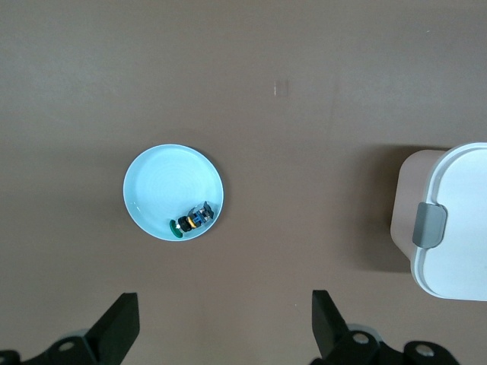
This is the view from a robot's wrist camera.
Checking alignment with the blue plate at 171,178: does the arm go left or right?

Left.

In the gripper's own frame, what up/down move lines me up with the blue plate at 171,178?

4.1cm up.

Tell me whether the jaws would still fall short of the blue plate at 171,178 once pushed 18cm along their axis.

Yes.

